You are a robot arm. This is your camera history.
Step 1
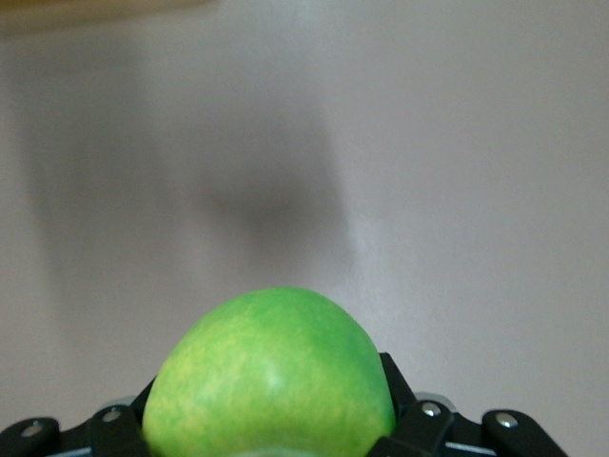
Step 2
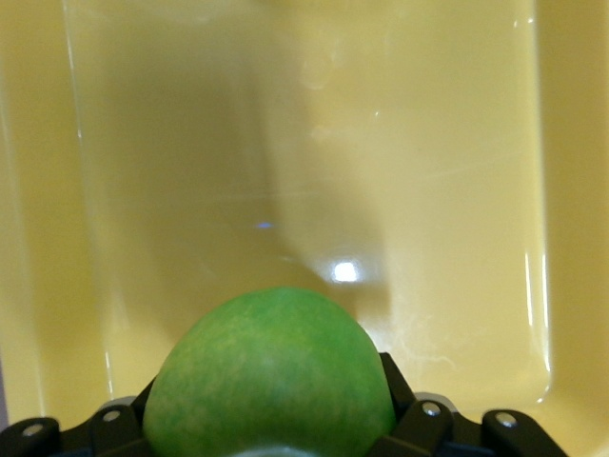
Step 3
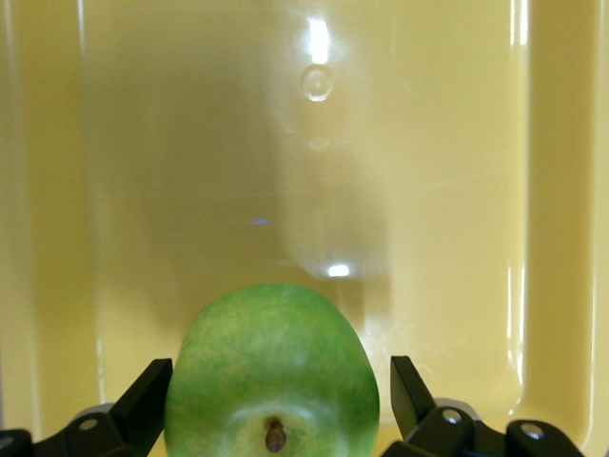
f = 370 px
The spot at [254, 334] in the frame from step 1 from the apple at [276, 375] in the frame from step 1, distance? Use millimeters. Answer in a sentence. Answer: In the real scene, the spot at [254, 334] in the frame from step 1 and the apple at [276, 375] in the frame from step 1 are separated by 14 millimeters, point to point.
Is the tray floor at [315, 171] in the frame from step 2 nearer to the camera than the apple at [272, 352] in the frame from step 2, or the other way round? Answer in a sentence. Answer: Comparing the apple at [272, 352] in the frame from step 2 and the tray floor at [315, 171] in the frame from step 2, the smaller distance from the camera belongs to the apple.
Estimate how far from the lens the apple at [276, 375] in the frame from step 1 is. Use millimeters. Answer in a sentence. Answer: The apple at [276, 375] in the frame from step 1 is at a depth of 96 millimeters.
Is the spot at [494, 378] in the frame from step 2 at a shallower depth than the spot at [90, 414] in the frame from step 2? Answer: no
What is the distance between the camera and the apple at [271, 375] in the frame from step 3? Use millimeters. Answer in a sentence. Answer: The apple at [271, 375] in the frame from step 3 is at a depth of 113 millimeters.
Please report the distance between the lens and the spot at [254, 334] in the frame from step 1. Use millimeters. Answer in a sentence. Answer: The spot at [254, 334] in the frame from step 1 lies at roughly 104 millimeters from the camera.
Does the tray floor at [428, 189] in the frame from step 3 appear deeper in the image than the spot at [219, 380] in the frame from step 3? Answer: yes
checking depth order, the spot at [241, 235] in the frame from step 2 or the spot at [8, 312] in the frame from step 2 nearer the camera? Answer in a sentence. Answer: Looking at the spot at [241, 235] in the frame from step 2 and the spot at [8, 312] in the frame from step 2, what sits nearer the lens is the spot at [8, 312] in the frame from step 2.
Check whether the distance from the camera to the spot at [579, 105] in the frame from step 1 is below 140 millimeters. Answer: no
